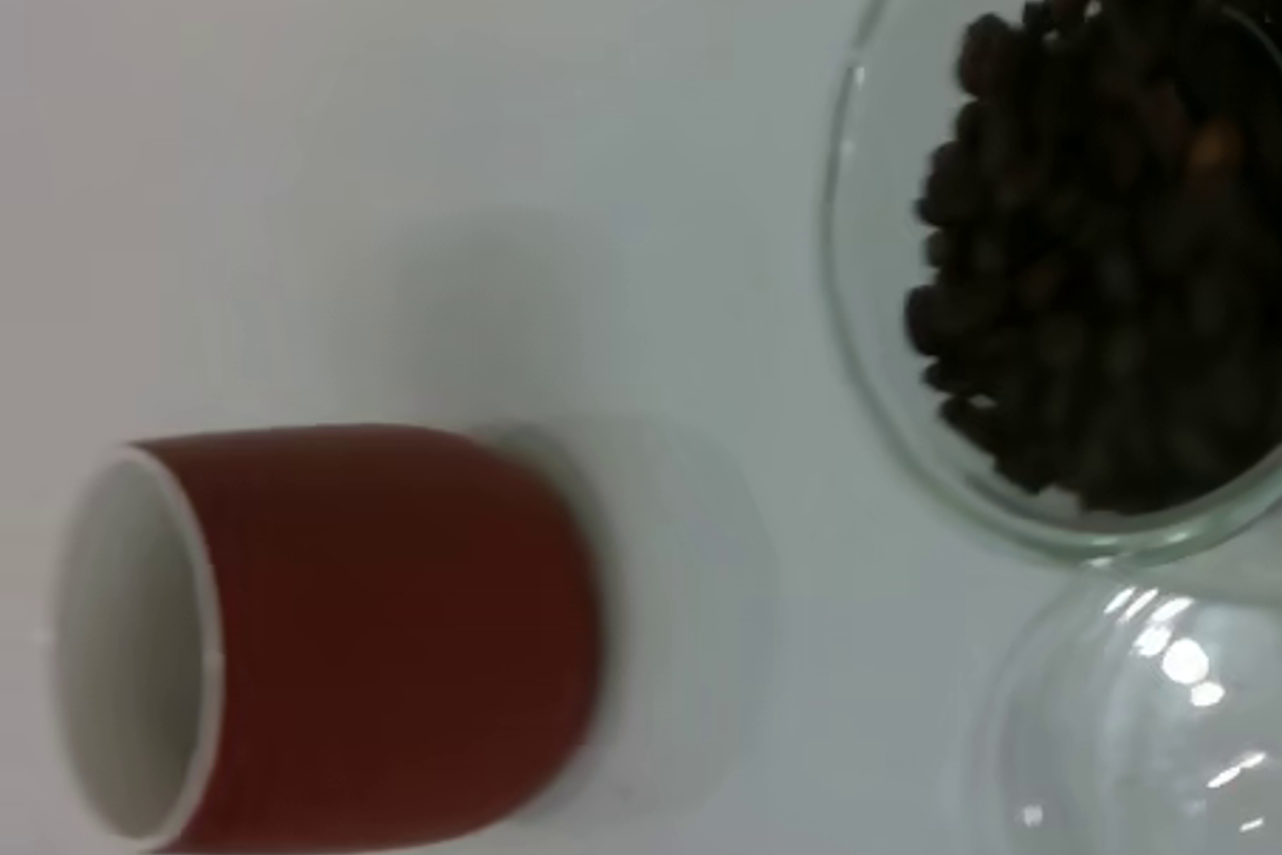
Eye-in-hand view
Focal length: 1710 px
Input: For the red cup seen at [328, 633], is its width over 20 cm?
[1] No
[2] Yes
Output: [1]
